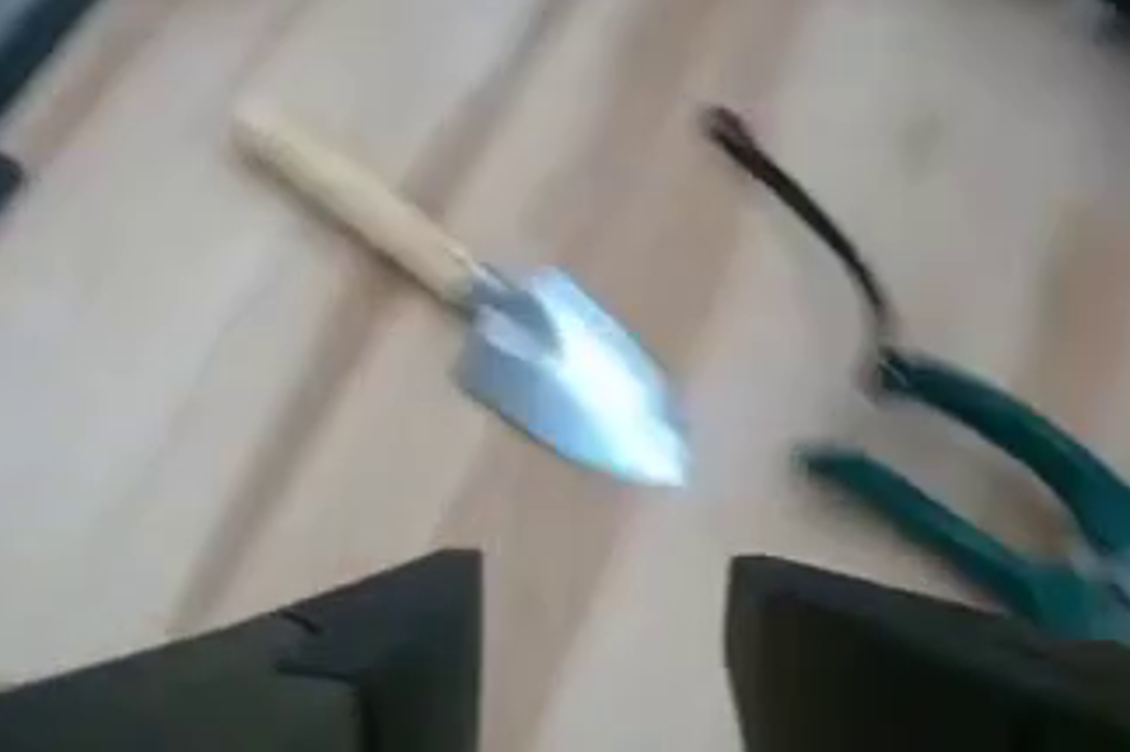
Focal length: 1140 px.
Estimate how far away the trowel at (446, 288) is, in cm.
35.7
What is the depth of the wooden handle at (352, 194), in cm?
36.2
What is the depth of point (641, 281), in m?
0.351
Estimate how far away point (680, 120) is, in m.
0.378
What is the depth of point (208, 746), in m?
0.050
